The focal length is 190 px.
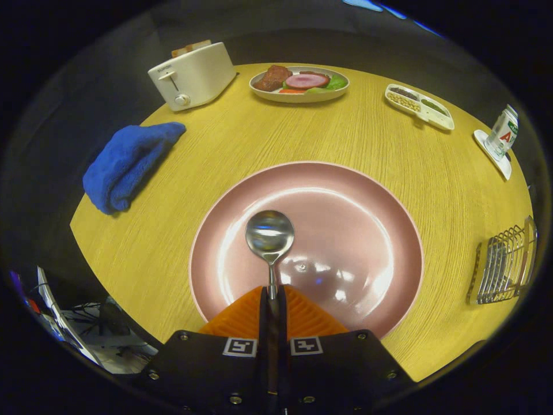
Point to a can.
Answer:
(502, 132)

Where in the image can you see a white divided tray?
(420, 106)

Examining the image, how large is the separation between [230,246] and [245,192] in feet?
0.186

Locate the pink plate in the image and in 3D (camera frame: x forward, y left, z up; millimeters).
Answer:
(362, 230), at (152, -75, -22)

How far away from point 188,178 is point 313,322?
218 millimetres

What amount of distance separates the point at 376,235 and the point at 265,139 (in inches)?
7.32

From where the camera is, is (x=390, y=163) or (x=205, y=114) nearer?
(x=390, y=163)

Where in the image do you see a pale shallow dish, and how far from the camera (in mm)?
(301, 98), 246 mm

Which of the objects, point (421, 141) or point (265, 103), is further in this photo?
point (265, 103)

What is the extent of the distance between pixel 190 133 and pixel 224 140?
3.14 inches

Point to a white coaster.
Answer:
[492, 154]

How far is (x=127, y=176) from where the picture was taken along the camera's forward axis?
0.609 feet

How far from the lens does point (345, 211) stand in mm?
161

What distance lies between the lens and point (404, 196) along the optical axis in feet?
0.567

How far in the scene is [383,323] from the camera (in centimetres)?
10.2

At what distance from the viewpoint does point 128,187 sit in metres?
0.190

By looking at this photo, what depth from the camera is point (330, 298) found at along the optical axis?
5.12 inches

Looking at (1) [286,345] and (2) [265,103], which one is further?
(2) [265,103]

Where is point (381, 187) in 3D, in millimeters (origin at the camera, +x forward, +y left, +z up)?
(145, -90, 21)

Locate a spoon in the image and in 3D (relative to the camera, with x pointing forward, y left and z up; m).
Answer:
(270, 236), at (0.151, 0.005, -0.027)

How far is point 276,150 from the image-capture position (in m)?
0.222

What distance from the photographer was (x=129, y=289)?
14.8cm

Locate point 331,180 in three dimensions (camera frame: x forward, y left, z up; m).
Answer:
(0.168, -0.051, 0.029)
